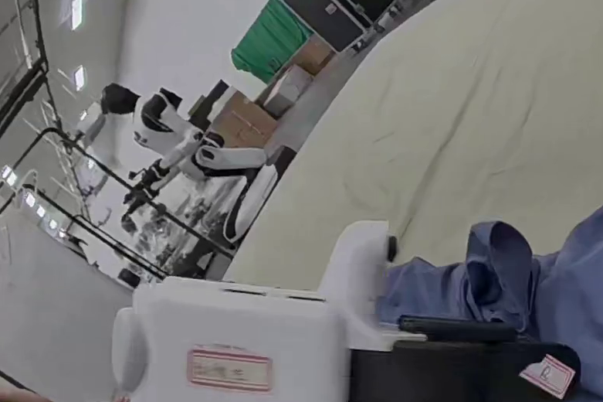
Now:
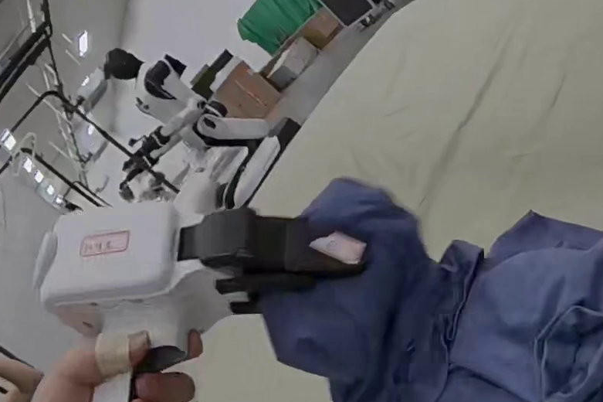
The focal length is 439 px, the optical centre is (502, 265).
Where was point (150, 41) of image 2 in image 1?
[145, 75]
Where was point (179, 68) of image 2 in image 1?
[175, 101]
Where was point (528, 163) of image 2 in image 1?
[502, 180]
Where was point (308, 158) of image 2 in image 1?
[303, 185]
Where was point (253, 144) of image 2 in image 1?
[251, 173]
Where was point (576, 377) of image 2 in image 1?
moved
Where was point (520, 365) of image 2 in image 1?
moved
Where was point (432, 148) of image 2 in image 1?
[416, 171]
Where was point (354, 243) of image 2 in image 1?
moved
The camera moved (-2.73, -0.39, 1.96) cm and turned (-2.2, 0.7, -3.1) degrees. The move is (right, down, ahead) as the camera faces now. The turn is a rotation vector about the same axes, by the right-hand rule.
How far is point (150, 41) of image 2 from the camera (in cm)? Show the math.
Same point in image 1: (145, 75)
Lens distortion: too large to triangulate
Estimated depth ≈ 640.6 cm
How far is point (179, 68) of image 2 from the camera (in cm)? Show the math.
Same point in image 1: (175, 101)
Lens distortion: too large to triangulate
Estimated depth ≈ 197.6 cm
